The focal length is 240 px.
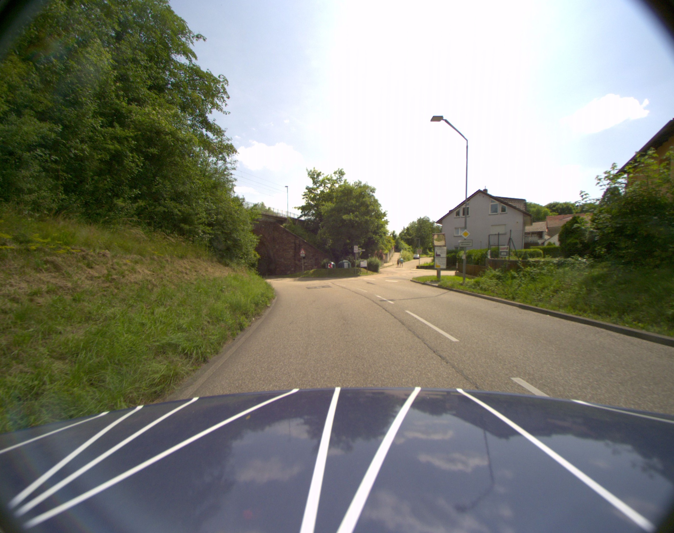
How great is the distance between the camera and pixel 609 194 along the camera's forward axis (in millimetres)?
7007

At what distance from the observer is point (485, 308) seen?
7.80 m

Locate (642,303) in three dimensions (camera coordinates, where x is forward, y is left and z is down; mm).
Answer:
(5499, -7062, 804)

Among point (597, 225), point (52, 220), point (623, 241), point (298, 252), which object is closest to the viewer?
point (52, 220)

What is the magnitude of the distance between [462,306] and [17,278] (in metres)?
9.99

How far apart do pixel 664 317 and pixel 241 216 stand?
15.5 m

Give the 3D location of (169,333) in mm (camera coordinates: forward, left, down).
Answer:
(4014, 2854, 1091)

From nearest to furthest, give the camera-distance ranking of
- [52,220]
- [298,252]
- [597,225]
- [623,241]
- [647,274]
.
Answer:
[52,220], [647,274], [623,241], [597,225], [298,252]

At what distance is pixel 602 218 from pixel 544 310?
356cm

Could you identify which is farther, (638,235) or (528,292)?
(528,292)

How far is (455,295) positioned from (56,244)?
1206 cm

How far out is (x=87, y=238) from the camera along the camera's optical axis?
4.96 m

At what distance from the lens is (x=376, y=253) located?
42.9m

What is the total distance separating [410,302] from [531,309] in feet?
12.3

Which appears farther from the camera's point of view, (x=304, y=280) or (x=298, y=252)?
(x=298, y=252)

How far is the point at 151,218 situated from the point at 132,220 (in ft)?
2.10

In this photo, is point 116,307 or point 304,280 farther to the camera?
point 304,280

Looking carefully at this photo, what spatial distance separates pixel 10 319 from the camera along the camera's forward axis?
2649 millimetres

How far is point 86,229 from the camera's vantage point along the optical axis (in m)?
5.50

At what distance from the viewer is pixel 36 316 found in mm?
2909

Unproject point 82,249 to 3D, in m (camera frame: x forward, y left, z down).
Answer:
(4.57, 4.94, -0.38)

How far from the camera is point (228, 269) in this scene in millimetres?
12804

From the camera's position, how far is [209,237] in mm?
10916
